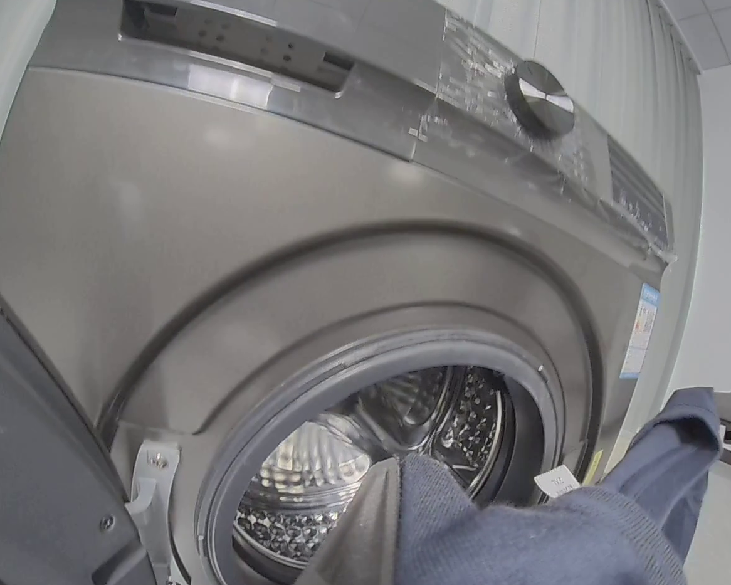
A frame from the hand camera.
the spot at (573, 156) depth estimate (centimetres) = 20.9
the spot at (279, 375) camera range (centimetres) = 17.7
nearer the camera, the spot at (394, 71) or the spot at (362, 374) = spot at (394, 71)
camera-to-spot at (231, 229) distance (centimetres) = 14.8
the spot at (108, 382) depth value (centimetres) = 13.9
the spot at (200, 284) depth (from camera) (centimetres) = 14.8
